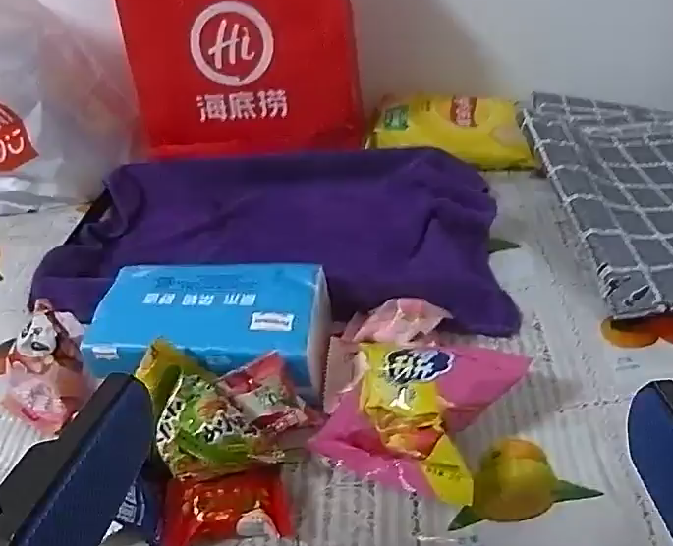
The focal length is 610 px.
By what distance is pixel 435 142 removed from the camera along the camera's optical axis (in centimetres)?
59.2

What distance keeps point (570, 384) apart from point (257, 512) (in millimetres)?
210

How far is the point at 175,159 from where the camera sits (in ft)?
2.035

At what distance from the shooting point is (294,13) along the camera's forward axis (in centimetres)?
51.6

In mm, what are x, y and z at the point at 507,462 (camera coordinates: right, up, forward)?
(97, -112, 332)

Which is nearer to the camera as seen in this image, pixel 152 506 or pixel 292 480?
pixel 152 506

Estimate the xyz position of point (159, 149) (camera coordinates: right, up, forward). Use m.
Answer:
(-0.191, 0.129, 0.621)

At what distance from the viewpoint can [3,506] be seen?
7.2cm

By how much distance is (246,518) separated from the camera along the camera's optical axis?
297 millimetres

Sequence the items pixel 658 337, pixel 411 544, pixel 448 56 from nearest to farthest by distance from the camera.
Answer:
1. pixel 411 544
2. pixel 658 337
3. pixel 448 56

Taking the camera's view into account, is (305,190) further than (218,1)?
Yes

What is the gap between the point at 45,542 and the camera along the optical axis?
7.2cm

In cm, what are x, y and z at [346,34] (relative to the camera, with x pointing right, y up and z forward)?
(0.7, 21.8, 52.6)

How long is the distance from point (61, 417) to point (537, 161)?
0.489 meters

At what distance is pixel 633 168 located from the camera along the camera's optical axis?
0.539 metres

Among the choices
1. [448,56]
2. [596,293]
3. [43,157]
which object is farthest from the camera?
[448,56]

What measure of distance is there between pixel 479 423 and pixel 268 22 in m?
0.394

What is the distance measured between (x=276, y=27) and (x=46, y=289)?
310 millimetres

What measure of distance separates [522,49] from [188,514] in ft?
1.946

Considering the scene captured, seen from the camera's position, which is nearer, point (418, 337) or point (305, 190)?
point (418, 337)

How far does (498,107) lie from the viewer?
0.624 metres

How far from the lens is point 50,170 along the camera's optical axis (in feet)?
1.958

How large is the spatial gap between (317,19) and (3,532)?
20.57 inches
